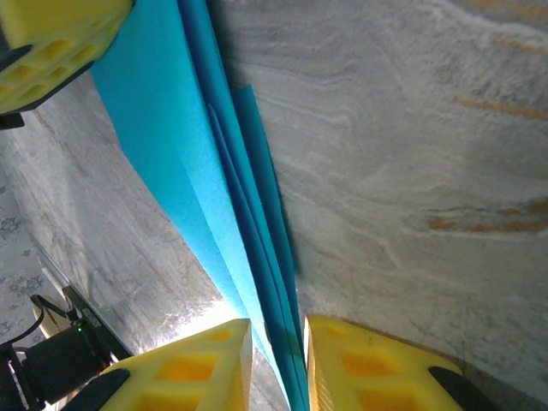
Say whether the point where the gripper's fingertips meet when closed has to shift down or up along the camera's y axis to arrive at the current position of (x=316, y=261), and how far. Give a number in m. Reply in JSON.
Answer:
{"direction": "up", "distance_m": 0.021}

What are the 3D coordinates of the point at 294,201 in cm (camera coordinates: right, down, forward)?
(0.5, -0.1, 8.7)

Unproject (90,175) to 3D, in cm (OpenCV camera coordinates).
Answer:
(-11.5, -1.9, 20.6)

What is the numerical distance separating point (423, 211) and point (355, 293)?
0.096 feet

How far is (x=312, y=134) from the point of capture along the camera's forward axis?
2.98 inches

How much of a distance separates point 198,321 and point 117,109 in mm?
102

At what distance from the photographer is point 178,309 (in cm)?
17.4

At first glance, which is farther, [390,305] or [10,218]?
[10,218]

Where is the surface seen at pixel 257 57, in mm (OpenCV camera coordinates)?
(-4, -36, 80)

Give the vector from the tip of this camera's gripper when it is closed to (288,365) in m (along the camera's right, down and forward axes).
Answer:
(0.003, 0.012, 0.005)

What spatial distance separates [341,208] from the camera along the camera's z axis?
7.7 cm

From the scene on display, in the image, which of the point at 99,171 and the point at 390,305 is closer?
the point at 390,305

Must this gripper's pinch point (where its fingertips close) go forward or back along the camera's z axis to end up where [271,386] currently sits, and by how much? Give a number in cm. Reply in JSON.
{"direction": "forward", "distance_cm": 3.7}

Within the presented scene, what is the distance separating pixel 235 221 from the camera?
0.315ft

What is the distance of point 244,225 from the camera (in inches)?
3.74

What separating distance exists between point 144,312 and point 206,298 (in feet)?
0.331

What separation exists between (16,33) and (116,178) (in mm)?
108

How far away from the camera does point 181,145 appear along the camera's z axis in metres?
0.108

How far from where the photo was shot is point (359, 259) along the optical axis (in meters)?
0.078

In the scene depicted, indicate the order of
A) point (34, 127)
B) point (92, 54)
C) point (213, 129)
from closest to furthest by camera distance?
1. point (213, 129)
2. point (92, 54)
3. point (34, 127)

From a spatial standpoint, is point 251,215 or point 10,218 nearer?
point 251,215

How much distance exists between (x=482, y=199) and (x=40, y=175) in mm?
374

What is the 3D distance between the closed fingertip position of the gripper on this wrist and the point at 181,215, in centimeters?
6.0

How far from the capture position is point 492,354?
0.063 m

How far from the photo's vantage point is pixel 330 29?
0.064 meters

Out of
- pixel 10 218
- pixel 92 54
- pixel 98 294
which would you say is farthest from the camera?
pixel 10 218

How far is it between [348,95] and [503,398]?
0.066 metres
